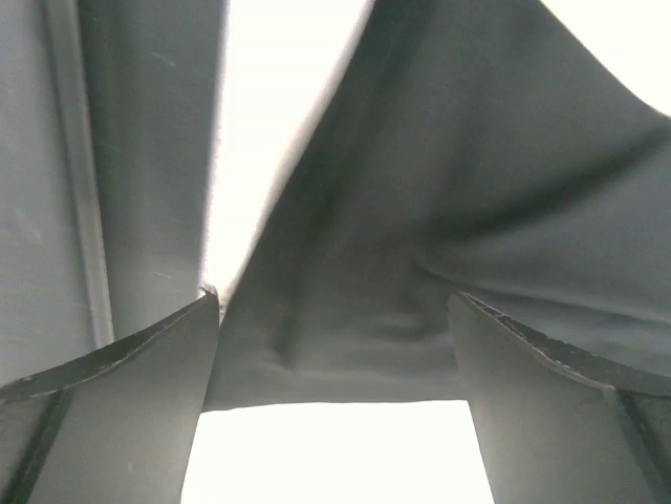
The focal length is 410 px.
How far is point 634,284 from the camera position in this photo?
19.1 centimetres

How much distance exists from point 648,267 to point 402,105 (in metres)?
0.15

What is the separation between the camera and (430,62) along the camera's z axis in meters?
0.11

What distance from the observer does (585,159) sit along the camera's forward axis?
0.447ft

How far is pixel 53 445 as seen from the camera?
63 millimetres

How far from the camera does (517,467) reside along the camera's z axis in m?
0.10

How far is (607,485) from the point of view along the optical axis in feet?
0.22

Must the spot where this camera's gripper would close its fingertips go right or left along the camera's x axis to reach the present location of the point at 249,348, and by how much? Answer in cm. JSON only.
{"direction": "left", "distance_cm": 3.4}

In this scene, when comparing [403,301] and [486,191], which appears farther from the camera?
[403,301]

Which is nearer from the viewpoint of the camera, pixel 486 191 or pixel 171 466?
pixel 171 466

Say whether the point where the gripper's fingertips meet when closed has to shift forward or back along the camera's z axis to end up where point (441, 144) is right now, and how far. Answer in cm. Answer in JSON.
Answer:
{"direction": "back", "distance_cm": 2.6}

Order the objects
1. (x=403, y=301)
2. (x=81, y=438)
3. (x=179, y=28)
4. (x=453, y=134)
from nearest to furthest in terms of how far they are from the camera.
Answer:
(x=81, y=438) < (x=179, y=28) < (x=453, y=134) < (x=403, y=301)

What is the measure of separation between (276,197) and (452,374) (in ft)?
0.47

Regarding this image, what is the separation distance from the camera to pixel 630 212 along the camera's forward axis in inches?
6.23

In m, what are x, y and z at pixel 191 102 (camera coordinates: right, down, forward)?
(-0.041, -0.043, 0.114)

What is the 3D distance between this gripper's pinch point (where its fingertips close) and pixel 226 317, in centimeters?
4.1

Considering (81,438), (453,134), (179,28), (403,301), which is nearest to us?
(81,438)

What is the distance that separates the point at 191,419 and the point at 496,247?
0.393ft

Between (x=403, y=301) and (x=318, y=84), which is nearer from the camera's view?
(x=318, y=84)

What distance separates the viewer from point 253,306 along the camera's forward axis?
0.15m

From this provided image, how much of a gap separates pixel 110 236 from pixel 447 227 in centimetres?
11.6

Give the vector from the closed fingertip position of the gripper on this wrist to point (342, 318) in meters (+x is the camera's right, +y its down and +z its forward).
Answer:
(0.004, 0.007, 0.016)

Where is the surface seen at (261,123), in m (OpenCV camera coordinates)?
(-0.020, -0.036, 0.111)

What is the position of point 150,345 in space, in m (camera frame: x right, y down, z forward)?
(-0.045, 0.021, 0.097)

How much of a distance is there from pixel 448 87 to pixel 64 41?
94 mm

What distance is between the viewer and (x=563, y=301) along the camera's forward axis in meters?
0.19

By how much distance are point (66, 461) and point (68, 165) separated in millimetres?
74
